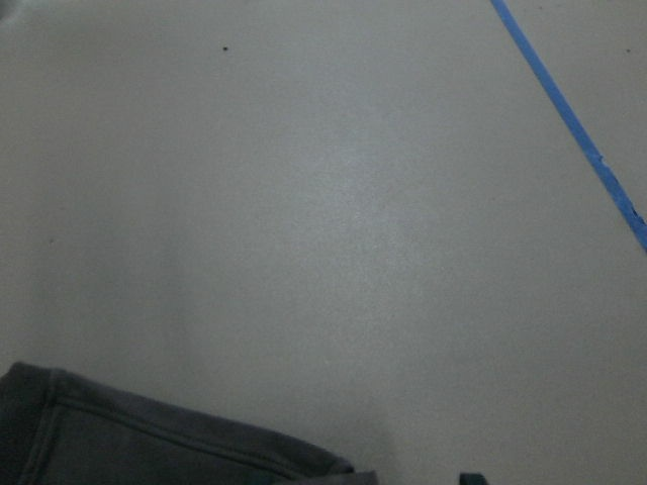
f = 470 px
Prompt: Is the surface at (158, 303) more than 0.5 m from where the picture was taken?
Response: Nope

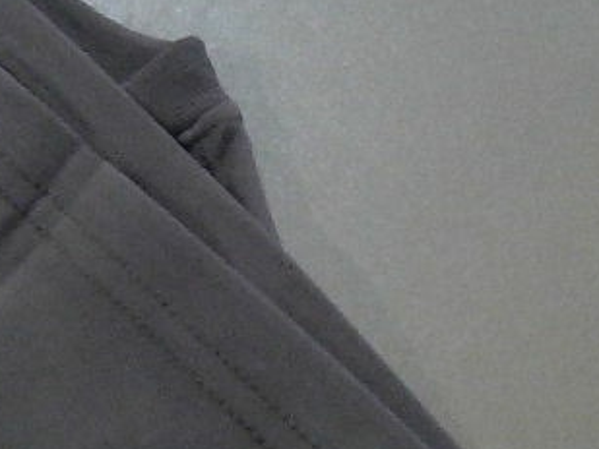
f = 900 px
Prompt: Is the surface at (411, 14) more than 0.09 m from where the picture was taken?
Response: Yep

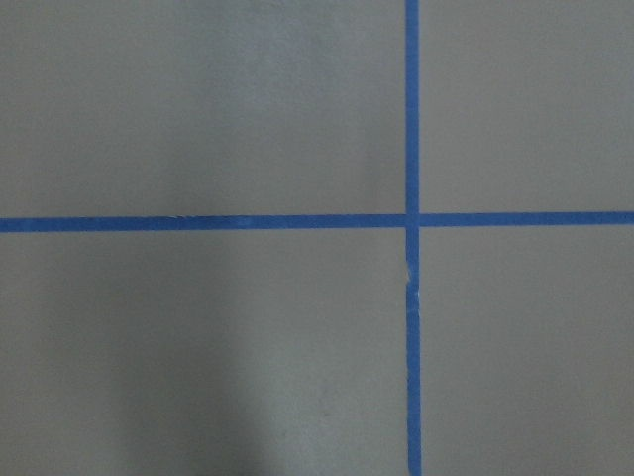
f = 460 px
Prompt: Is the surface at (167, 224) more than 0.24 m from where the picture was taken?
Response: Yep

